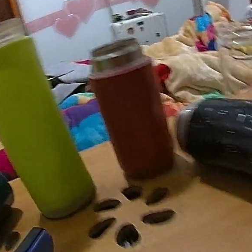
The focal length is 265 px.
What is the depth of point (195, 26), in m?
0.994
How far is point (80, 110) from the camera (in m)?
0.563
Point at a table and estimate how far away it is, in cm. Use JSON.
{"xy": [129, 212], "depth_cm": 22.4}
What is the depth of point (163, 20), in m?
1.702
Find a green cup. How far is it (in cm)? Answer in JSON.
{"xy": [30, 127], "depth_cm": 19.4}
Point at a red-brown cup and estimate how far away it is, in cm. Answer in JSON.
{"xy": [133, 118], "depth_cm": 22.8}
